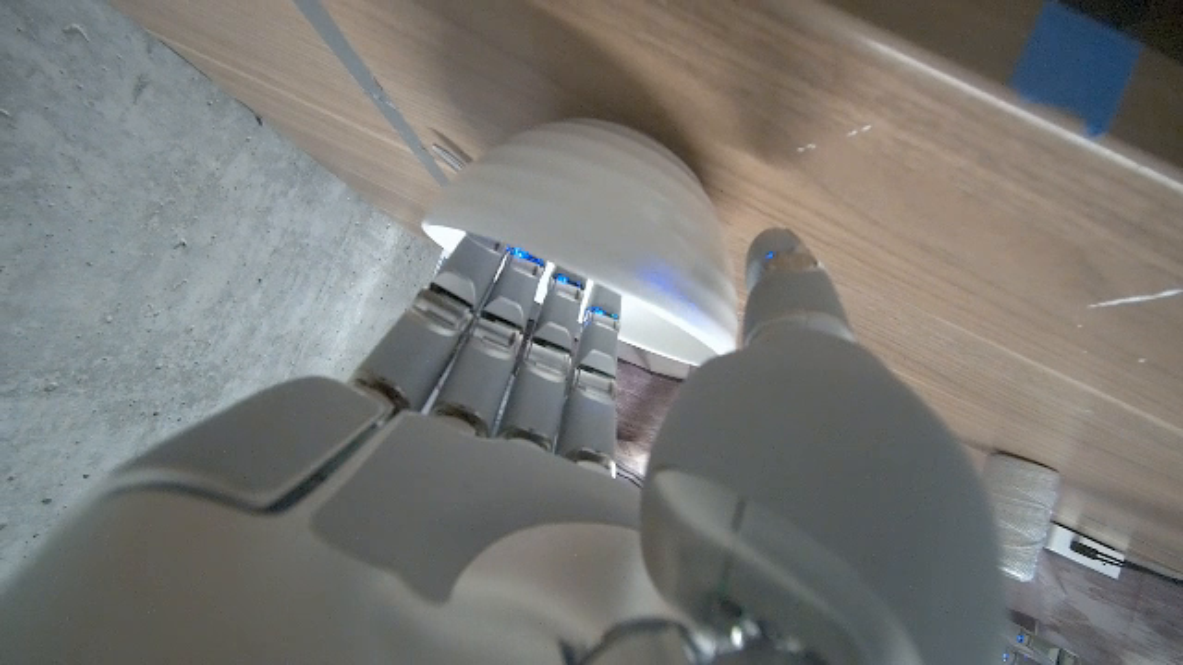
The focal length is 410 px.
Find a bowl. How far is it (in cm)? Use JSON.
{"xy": [583, 220], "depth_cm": 11.6}
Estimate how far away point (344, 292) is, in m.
0.68
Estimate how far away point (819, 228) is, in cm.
17.0
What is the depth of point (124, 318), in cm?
37.1
